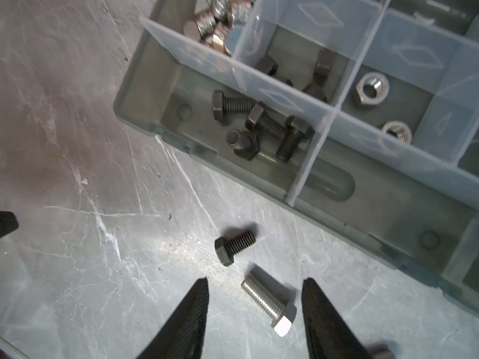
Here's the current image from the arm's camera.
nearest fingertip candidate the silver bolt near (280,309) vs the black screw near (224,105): the silver bolt
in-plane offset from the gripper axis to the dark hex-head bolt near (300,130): right: 0.038 metres, then up: 0.045 metres
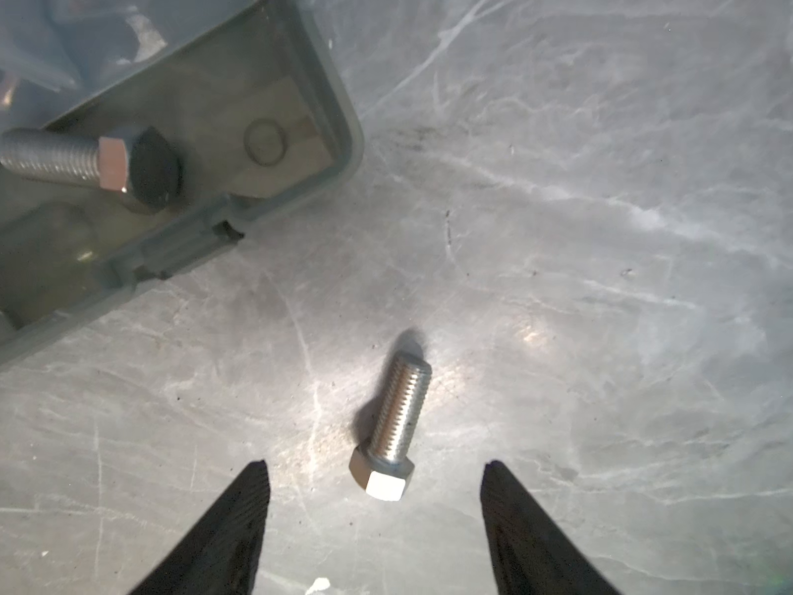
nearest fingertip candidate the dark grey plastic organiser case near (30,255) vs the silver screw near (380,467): the silver screw
